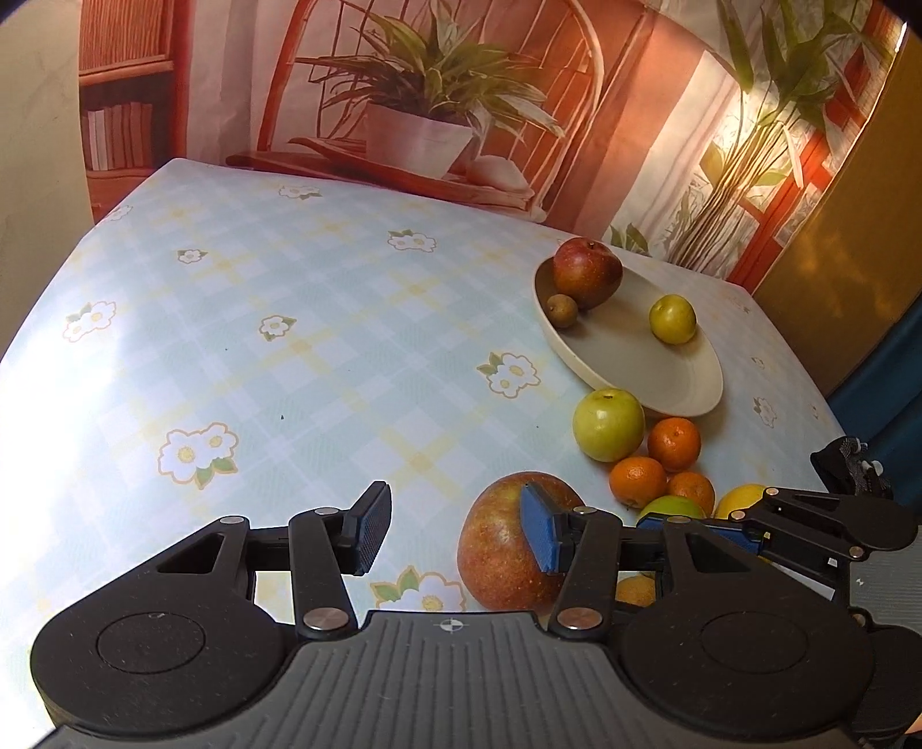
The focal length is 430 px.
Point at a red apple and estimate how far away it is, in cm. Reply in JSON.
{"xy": [587, 269], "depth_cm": 32.6}
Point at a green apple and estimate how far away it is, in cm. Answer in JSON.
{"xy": [606, 417], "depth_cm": 24.5}
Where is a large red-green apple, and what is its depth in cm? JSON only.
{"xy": [497, 565], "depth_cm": 14.3}
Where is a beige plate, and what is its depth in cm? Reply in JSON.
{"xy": [612, 350], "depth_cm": 35.0}
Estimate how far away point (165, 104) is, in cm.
39.0
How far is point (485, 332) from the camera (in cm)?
32.2
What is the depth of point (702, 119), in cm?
46.8
